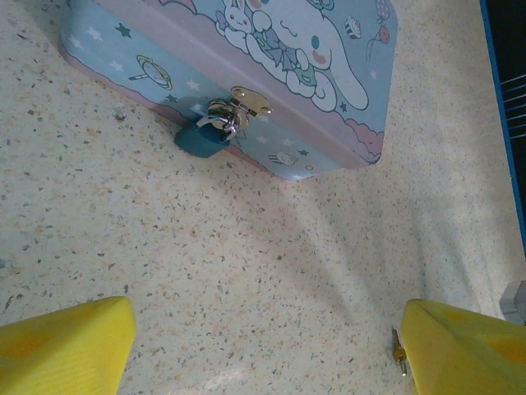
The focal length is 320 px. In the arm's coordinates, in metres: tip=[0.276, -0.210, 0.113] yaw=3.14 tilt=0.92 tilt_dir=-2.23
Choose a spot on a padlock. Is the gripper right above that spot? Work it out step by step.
Padlock: at (205, 137)
Where the gripper would land: (150, 290)
Error right in the picture ≈ 0.015 m
Error up in the picture ≈ 0.083 m
Picture right, in the arm's axes = (cos(yaw), sin(yaw)) = (cos(3.14), sin(3.14)) = (-1.000, 0.002)
Picture up, in the arm's axes = (-sin(yaw), cos(yaw)) = (-0.002, -1.000)
Move = error right × picture right + error up × picture up = 0.015 × (-1.000, 0.002) + 0.083 × (-0.002, -1.000) = (-0.015, -0.083) m
New position = tip + move = (0.276, -0.210) + (-0.015, -0.083) = (0.261, -0.293) m
Distance to move = √((-0.015)² + (-0.083)²) = 0.084 m
Lined up (within 0.02 m)? 0.084 ≥ 0.02, so no
